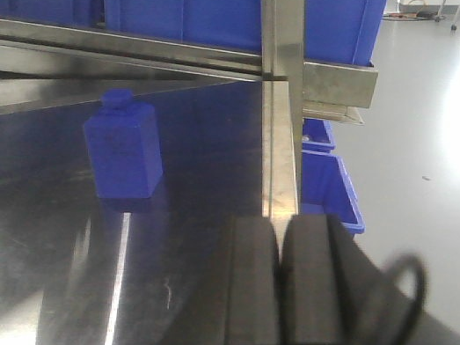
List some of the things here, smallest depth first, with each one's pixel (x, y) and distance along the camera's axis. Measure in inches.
blue bottle: [122, 140], 13.5 in
blue plastic bin: [327, 187], 49.2 in

